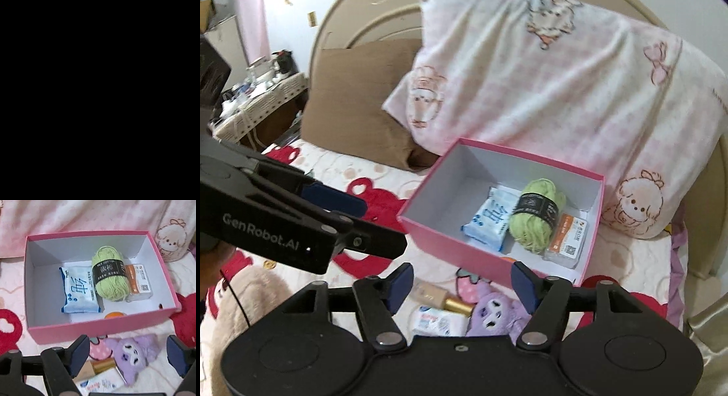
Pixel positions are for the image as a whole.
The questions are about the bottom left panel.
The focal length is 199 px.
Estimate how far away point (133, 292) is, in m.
0.452
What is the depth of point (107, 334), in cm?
42.0
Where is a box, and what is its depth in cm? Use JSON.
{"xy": [97, 329], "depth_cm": 36.0}
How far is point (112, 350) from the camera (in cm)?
40.9
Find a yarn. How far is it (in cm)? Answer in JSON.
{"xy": [109, 280], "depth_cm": 40.9}
